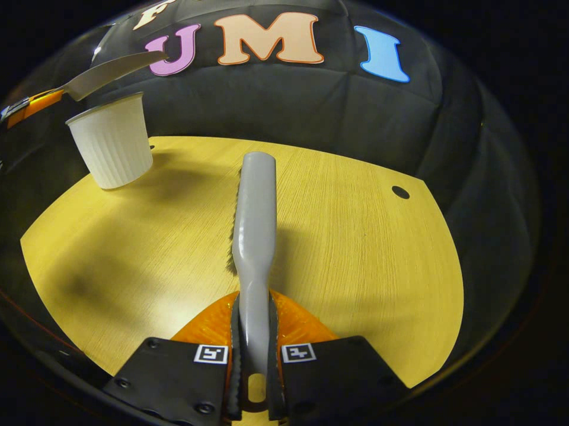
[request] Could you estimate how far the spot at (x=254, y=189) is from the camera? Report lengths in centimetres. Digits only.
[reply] 14.9
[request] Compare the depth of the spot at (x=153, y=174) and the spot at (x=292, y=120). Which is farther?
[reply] spot at (x=292, y=120)
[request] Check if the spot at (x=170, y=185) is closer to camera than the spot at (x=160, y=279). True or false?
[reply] false
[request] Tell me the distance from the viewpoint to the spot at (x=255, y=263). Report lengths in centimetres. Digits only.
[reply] 12.0
